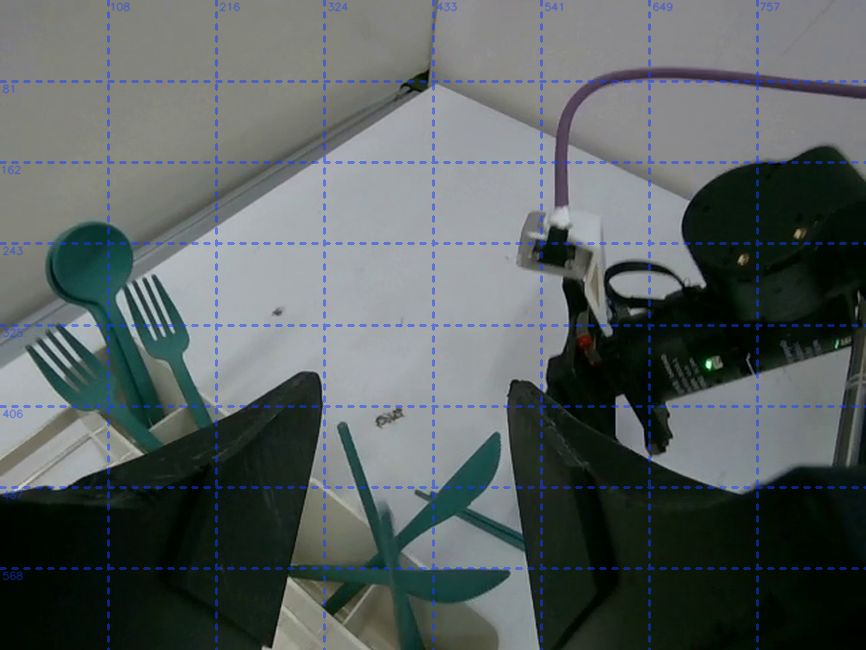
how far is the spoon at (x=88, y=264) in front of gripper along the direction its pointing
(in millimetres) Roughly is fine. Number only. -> 126
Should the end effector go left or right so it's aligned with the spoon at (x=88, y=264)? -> left
